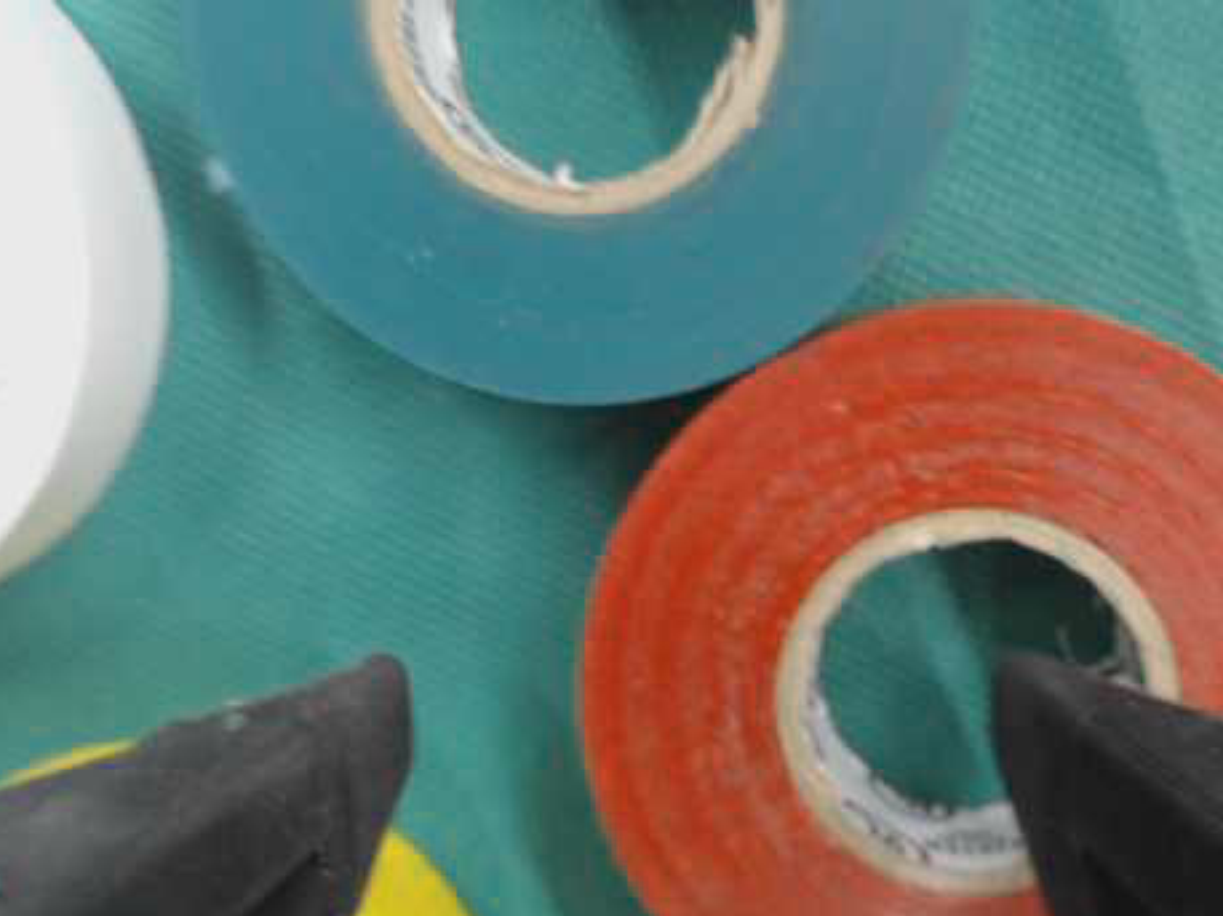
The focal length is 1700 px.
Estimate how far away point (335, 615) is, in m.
0.184
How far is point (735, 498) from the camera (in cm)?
15.7
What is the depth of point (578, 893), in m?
0.187
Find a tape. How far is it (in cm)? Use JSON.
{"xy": [527, 281], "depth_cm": 15.5}
